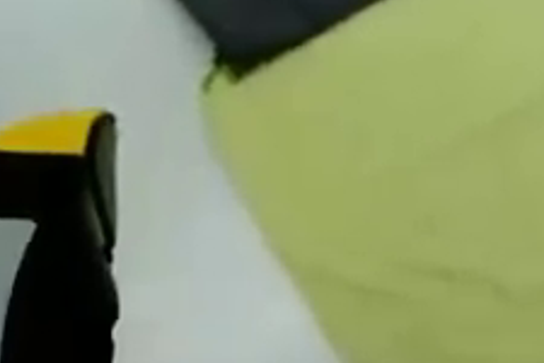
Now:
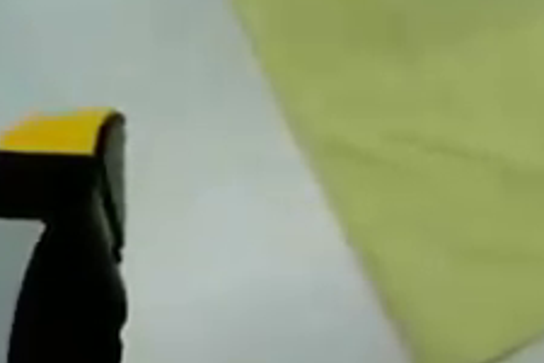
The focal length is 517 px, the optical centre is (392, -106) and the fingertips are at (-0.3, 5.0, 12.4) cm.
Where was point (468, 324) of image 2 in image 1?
out of view
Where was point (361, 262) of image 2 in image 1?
out of view
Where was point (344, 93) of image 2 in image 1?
[329, 229]
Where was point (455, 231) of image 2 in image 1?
[451, 354]
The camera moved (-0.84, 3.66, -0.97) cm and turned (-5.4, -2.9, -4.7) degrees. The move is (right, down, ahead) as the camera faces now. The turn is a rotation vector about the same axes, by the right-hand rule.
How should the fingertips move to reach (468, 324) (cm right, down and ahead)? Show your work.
Match in image 1: out of view, so can't triangulate
Depth ≈ 13.5 cm
Right of the camera ≈ 2.7 cm
Down from the camera ≈ 15.3 cm
From the fingertips = (right, down, depth) - fingertips = (2.7, 15.3, 13.5) - (-0.3, 5.0, 12.4) = (3.0, 10.3, 1.1) cm
Would the fingertips close on that exact spot? no
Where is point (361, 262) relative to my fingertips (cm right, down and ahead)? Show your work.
Match in image 1: out of view, so can't triangulate
Depth ≈ 15.6 cm
Right of the camera ≈ -1.2 cm
Down from the camera ≈ 13.7 cm
From the fingertips = (right, down, depth) - fingertips = (-1.2, 13.7, 15.6) - (-0.3, 5.0, 12.4) = (-0.9, 8.7, 3.2) cm
Would the fingertips close on that exact spot? no
